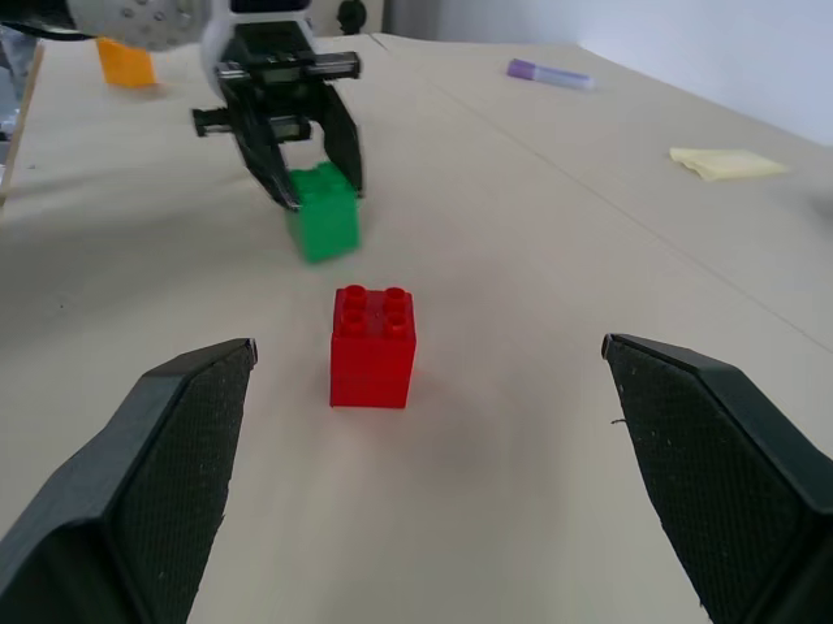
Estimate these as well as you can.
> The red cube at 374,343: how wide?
30 mm
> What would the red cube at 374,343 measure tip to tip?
47 mm
